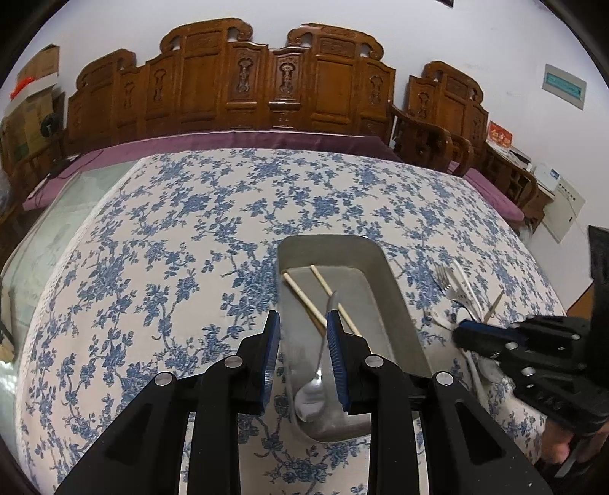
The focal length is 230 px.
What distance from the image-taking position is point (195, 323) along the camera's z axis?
229 millimetres

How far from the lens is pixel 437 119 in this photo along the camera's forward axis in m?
1.089

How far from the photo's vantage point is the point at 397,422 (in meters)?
0.051

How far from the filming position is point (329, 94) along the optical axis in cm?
99.9

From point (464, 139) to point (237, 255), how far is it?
3.131ft

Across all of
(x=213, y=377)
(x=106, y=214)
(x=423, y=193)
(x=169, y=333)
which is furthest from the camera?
(x=423, y=193)

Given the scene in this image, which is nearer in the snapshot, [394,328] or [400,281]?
[394,328]

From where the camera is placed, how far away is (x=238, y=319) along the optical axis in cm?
23.9

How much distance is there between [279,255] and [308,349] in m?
0.104

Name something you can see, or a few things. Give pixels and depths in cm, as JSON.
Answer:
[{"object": "fork", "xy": [445, 278], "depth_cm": 31.7}, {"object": "metal tray", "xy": [386, 274], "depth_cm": 25.1}, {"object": "metal spoon", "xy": [310, 396], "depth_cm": 19.1}, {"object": "carved wooden bench", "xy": [244, 95], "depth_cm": 95.3}]

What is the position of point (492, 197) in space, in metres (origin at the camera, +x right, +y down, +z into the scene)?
(0.924, -0.301, 0.843)

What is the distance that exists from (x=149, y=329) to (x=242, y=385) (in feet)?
0.687

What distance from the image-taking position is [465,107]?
3.352 ft

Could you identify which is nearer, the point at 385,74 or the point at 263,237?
the point at 263,237

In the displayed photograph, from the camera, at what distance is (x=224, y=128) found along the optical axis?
102.6 centimetres

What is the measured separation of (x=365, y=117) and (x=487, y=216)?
88.4 centimetres

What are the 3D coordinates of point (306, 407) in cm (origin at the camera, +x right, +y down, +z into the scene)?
(0.3, 13.6, 18.3)

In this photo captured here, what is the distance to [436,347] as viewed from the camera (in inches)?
9.36
